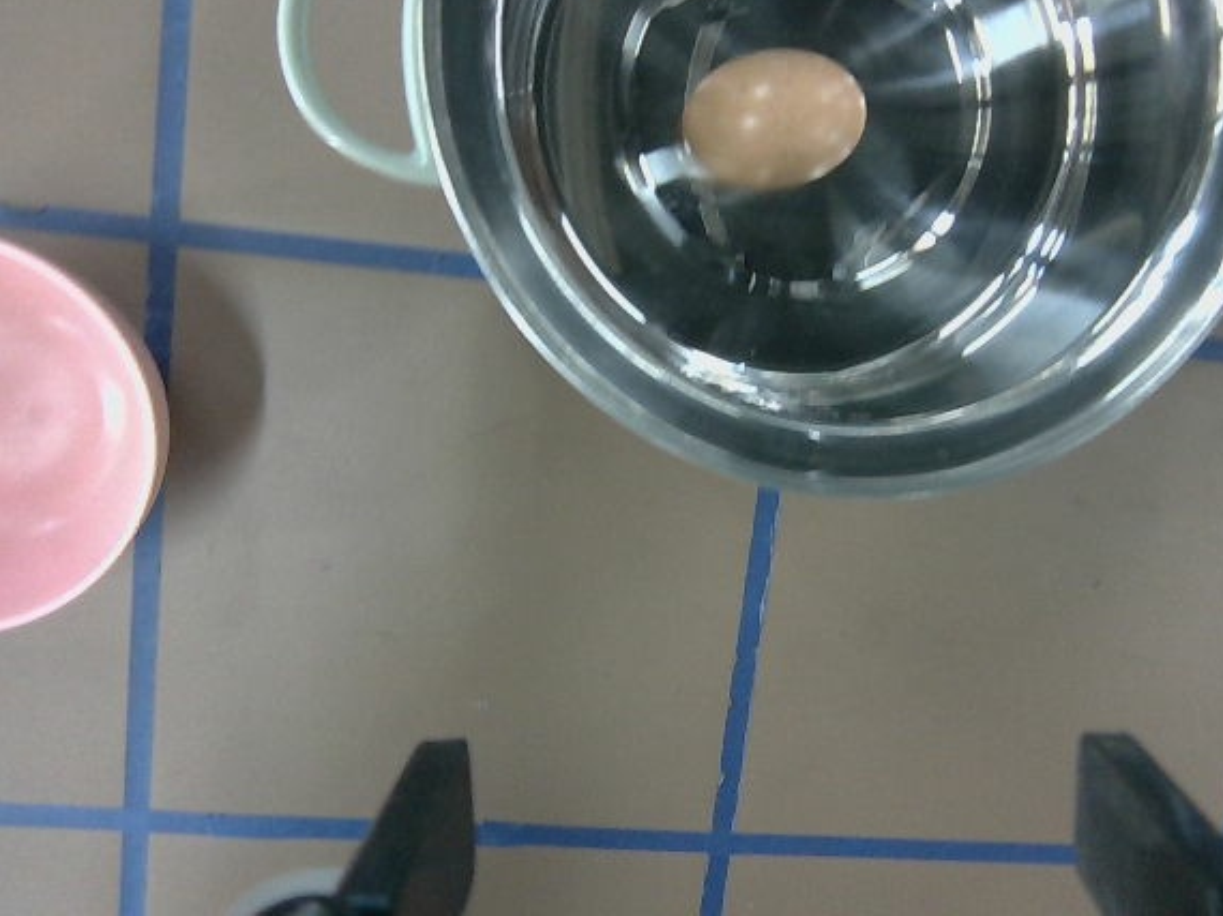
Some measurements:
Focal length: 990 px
The egg is approximately 6 centimetres in width.
The scene depth at the egg is 31 centimetres.
Seen from the camera, the pot at (x=930, y=316) lies at a depth of 34 centimetres.
In this image, the depth of the pink bowl is roughly 34 centimetres.
